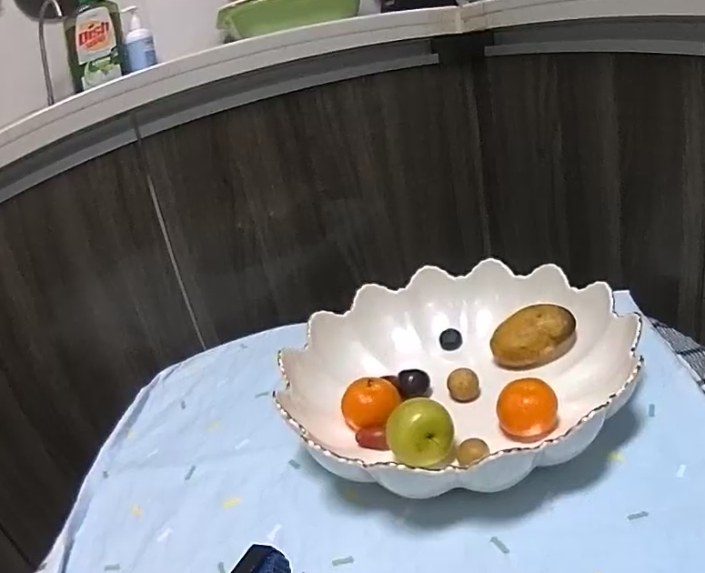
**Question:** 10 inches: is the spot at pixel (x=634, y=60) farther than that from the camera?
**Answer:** yes

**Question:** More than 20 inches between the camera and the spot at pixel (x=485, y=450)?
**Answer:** no

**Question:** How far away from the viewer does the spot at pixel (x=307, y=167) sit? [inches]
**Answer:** Close to 27.7 inches.

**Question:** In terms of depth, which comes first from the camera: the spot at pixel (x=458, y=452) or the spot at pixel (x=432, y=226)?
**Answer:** I'd say the spot at pixel (x=458, y=452).

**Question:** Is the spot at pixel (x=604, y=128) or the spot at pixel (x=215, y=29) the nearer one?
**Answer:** The spot at pixel (x=604, y=128) is closest.

